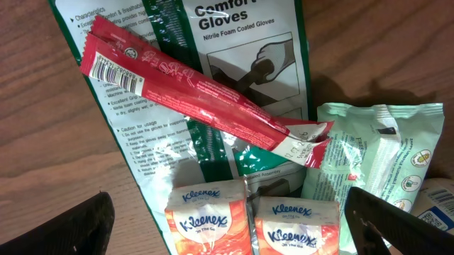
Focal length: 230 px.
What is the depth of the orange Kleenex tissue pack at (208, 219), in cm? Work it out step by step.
Actual span ≈ 4.9 cm
Endpoints: (169, 224), (247, 216)
Span in pixels = sqrt((247 - 169)^2 + (224 - 216)^2) = 78 px
Distance from the camera = focal length * actual span / span in pixels = 230 * 4.9 / 78 = 14.4 cm
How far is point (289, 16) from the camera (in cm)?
12.8
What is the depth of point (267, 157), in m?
0.156
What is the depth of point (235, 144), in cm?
15.1
